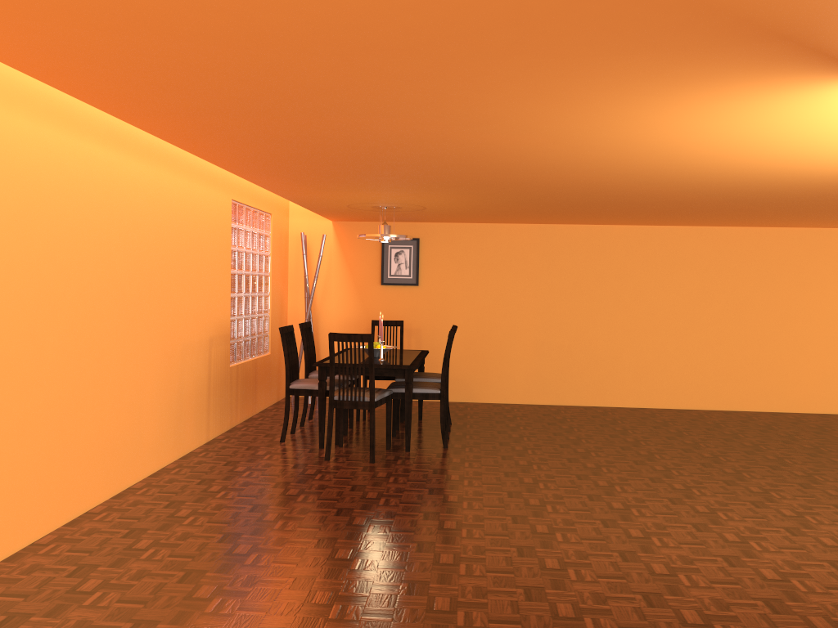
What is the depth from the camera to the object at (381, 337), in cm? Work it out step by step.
Edges: (380, 312), (381, 362)
Real size across the line of sight ~ 34.8 cm
Size in the image = sqrt((381 - 380)**2 + (362 - 312)**2) = 50 px
Focal length ~ 730 px
Distance from the camera = focal length * real size / size in the image = 730 * 34.8 / 50 = 508.1 cm
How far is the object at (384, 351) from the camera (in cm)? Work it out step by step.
Edges: (350, 349), (402, 352)
Real size across the line of sight ~ 38.1 cm
Size in the image = sqrt((402 - 350)**2 + (352 - 349)**2) = 52 px
Distance from the camera = focal length * real size / size in the image = 730 * 38.1 / 52 = 534.9 cm
